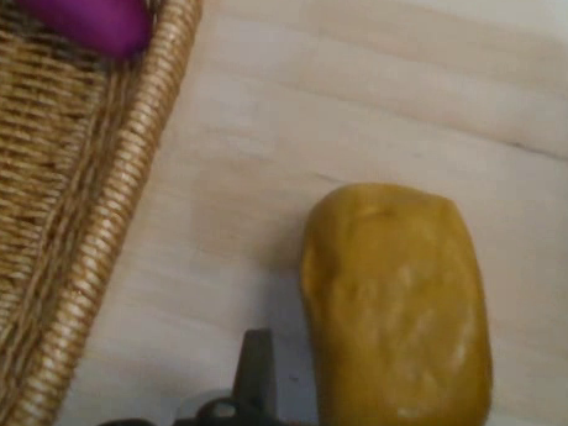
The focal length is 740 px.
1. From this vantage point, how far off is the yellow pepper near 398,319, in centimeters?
21.2 cm
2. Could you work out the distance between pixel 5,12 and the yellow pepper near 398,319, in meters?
0.194 m
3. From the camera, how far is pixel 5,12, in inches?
11.5 in
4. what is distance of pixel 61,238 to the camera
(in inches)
10.5 in
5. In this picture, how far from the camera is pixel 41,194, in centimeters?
27.1 cm
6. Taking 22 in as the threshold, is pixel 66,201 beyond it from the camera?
no
